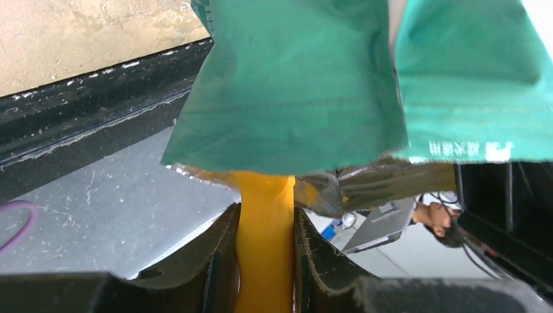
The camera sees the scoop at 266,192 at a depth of 11.8 cm.
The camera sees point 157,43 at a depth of 31.7 cm.
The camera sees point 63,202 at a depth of 35.6 cm.
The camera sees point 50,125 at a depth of 28.6 cm.
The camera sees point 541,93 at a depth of 8.8 cm.
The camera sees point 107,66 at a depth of 29.3 cm.
